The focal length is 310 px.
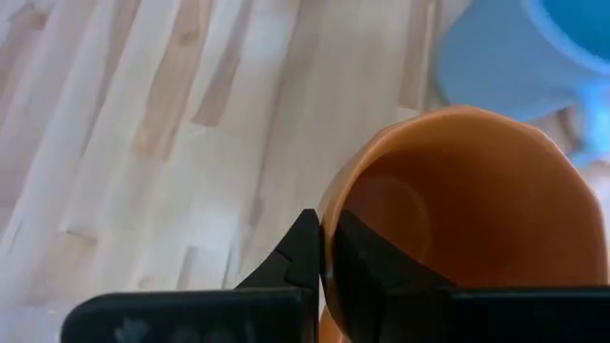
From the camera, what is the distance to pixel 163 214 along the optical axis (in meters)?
0.32

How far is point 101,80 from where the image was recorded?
34.4 centimetres

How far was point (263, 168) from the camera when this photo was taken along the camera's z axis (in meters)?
0.34

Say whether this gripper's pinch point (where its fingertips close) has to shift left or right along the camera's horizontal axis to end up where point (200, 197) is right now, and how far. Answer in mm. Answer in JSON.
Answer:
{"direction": "left", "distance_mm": 120}

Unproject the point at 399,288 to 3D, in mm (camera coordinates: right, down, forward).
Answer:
(18, 23, 59)

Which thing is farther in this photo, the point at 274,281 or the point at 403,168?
the point at 403,168

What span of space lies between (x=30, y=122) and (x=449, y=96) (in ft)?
1.34

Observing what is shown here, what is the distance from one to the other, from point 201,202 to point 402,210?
0.23 m

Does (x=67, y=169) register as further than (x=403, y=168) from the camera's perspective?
Yes

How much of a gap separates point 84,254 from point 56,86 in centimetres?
18.7

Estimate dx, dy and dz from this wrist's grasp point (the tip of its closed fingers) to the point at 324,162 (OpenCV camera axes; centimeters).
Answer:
(1.4, -2.7, 24.4)

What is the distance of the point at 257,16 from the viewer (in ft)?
1.25

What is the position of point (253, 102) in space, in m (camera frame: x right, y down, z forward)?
(-0.058, -0.077, 0.358)

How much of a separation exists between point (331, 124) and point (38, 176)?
0.32 metres

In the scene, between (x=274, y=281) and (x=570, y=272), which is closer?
(x=274, y=281)

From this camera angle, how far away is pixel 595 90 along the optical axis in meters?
0.14

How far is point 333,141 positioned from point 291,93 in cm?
7.5

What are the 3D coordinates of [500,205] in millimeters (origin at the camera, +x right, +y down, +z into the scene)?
(84, 15, 130)

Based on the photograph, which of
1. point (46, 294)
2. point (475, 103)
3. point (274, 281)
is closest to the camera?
point (274, 281)

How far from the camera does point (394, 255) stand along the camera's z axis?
0.07 metres

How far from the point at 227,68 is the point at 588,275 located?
355 millimetres

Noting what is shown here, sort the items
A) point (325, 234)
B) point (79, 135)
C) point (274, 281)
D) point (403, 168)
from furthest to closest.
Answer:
point (79, 135) → point (403, 168) → point (325, 234) → point (274, 281)

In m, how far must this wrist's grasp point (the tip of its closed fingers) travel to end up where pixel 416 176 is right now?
0.06

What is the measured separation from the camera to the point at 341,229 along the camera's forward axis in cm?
9.0

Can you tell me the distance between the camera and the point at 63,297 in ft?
0.98

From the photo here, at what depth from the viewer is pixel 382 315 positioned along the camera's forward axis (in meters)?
0.06

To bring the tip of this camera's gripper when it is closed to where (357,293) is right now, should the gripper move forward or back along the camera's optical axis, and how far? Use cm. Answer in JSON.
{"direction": "back", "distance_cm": 3.3}
